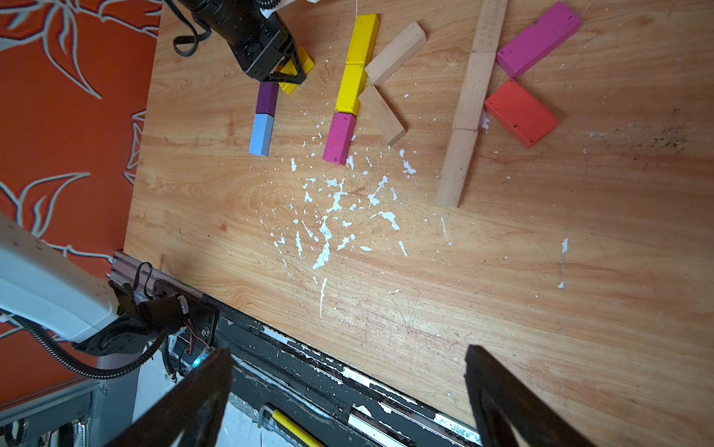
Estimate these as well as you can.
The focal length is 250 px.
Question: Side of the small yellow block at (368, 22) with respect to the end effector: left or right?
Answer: Right, that's it.

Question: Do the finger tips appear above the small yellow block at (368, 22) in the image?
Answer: No.

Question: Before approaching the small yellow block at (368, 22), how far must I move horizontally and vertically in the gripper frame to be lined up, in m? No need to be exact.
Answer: It's 0.02m right and 0.15m up.

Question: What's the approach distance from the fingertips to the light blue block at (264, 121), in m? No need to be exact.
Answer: Something like 0.36m.

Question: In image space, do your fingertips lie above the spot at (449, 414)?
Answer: Yes.

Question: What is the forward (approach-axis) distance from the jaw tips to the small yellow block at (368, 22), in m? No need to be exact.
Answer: I'd say 0.33m.

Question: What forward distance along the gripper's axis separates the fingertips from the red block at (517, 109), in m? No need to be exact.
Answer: Roughly 0.20m ahead of the tips.

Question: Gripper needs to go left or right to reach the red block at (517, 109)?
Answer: Pretty sure it's right.

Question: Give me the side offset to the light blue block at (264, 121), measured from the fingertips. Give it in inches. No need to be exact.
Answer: I'd say 6in left.

